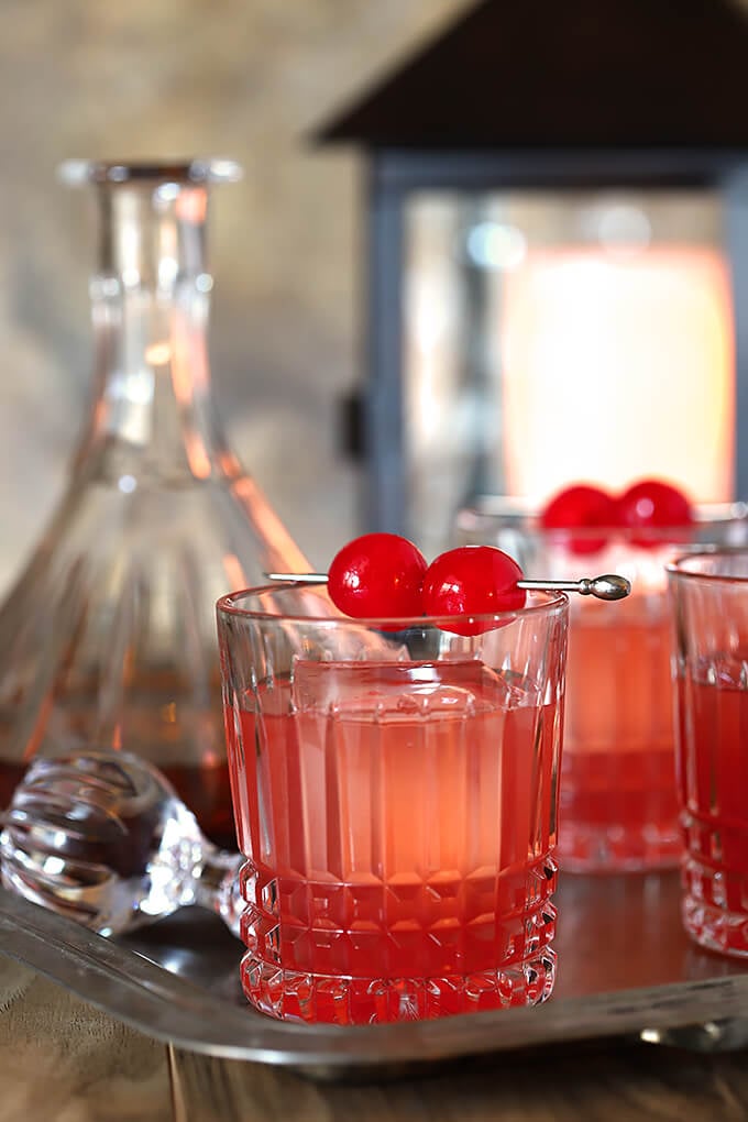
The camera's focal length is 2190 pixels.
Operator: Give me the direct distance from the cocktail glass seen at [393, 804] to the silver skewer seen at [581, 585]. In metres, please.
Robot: 0.069 m.
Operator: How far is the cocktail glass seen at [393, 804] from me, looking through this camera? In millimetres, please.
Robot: 512 mm.
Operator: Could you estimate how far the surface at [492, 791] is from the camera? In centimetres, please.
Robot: 51.4 cm.
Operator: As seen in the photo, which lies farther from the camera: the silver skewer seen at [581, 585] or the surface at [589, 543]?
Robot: The surface at [589, 543].
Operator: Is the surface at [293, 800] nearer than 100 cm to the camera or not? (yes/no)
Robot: Yes.
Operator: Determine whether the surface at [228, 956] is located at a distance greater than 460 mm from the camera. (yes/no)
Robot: Yes.
